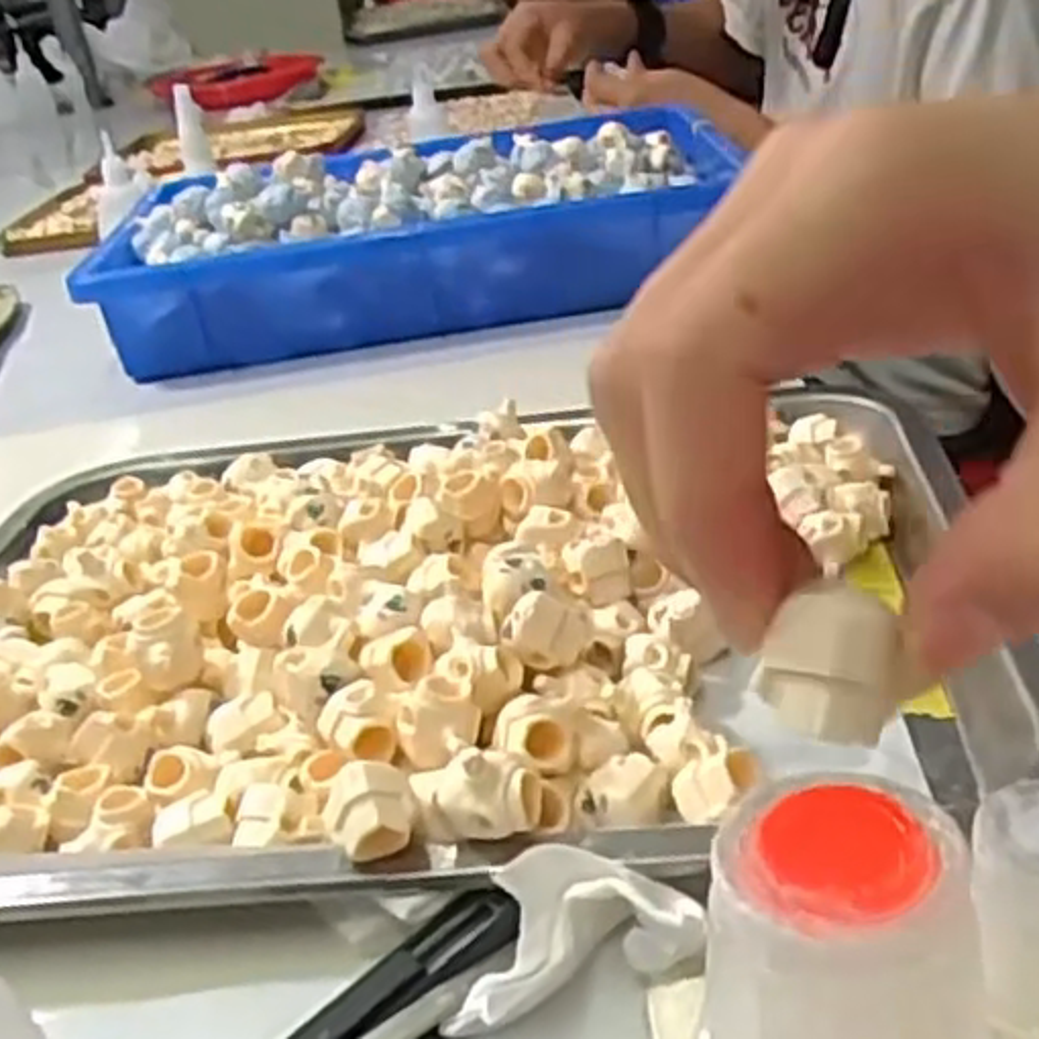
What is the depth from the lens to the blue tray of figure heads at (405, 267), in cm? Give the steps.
Edges: (68, 294), (729, 187)
Real size across the view ~ 40.3 cm
Size in the image = sqrt((729 - 68)**2 + (294 - 187)**2) = 670 px
Focal length ~ 1240 px
Depth = focal length * real size / size in the image = 1240 * 40.3 / 670 = 74.6 cm
